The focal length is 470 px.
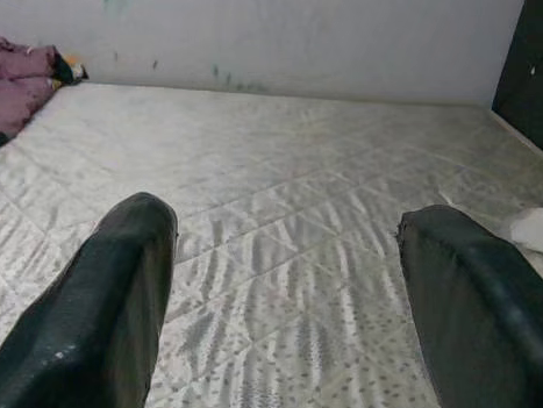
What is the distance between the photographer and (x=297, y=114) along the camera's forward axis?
130.7 cm

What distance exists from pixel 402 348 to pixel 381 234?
0.256 metres

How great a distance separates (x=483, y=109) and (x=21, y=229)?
1280 millimetres

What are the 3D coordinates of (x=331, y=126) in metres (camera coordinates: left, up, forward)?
(-0.158, 0.205, 1.249)

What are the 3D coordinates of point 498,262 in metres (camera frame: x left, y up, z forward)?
(-0.035, -0.009, 0.074)

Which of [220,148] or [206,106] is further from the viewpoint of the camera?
[206,106]

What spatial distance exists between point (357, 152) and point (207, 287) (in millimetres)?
579

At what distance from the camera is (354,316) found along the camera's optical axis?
0.657 m

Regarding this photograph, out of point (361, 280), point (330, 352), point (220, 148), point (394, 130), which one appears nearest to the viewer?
point (330, 352)

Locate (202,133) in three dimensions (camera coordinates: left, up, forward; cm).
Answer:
(16.8, 17.4, 114.8)

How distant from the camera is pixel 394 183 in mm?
999

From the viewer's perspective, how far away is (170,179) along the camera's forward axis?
3.074ft

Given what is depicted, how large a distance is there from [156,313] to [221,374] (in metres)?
0.503

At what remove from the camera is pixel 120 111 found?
1227mm

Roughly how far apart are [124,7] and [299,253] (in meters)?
0.974

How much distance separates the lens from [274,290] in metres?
0.687

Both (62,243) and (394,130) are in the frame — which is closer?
(62,243)

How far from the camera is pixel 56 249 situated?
0.725 meters

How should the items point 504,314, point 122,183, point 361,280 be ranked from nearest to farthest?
point 504,314 < point 361,280 < point 122,183

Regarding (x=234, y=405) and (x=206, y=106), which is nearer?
(x=234, y=405)

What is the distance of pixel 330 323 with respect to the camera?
64.2 cm

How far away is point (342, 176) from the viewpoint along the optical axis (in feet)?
3.300

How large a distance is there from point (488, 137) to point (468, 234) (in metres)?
1.294
